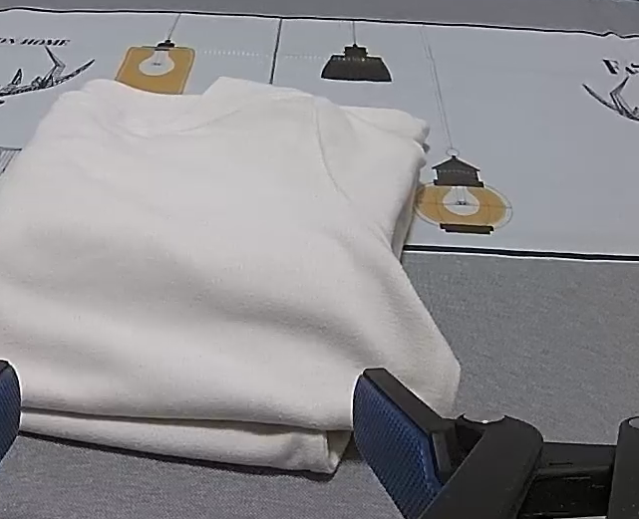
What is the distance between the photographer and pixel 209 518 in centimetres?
30.2

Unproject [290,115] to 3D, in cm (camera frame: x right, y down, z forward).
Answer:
(-1.7, -8.8, 45.1)

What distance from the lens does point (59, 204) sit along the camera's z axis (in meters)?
0.378

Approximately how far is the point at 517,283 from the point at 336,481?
16.8 centimetres

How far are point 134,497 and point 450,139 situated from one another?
0.342 metres

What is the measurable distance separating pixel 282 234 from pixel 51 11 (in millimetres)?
465

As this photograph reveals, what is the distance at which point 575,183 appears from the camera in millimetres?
499

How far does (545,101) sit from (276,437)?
389mm

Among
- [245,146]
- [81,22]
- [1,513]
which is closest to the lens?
[1,513]

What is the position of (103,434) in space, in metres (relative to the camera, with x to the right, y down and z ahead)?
(-0.096, 0.081, 0.322)

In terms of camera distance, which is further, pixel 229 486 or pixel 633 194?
pixel 633 194

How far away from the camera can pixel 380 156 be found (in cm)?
43.3

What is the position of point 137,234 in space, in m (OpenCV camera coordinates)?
(-0.090, -0.012, 0.361)

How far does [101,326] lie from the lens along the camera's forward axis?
340 mm

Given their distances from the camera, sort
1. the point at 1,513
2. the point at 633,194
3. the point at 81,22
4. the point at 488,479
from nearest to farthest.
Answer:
the point at 488,479, the point at 1,513, the point at 633,194, the point at 81,22

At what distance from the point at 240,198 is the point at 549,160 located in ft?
0.810

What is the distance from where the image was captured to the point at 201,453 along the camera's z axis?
320 mm

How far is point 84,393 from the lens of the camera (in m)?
0.323

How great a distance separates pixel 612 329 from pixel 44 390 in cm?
30.1

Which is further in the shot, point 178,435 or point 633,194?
point 633,194

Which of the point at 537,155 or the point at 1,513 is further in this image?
the point at 537,155

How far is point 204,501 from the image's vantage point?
0.309 metres

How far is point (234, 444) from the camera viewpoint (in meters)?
0.320
